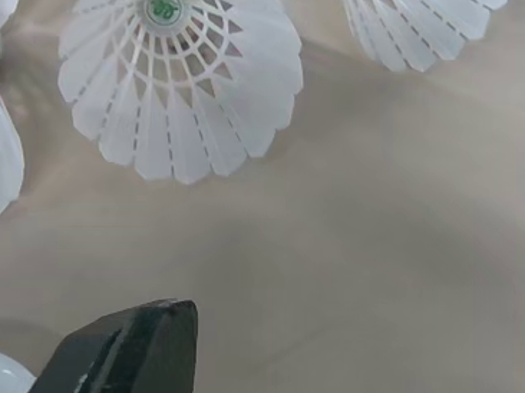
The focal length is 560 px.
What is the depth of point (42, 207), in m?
0.17
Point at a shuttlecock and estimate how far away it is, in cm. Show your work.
Pixel: (181, 55)
Edges: (74, 115), (293, 26)
Size in pixels = √((293 − 74)² + (115 − 26)²) = 236 px
Real size ≈ 8.1 cm
Depth = focal length × real size / size in pixels = 560 × 8.1 / 236 = 19.2 cm
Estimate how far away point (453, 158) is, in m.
0.17
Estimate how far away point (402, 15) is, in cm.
20.0
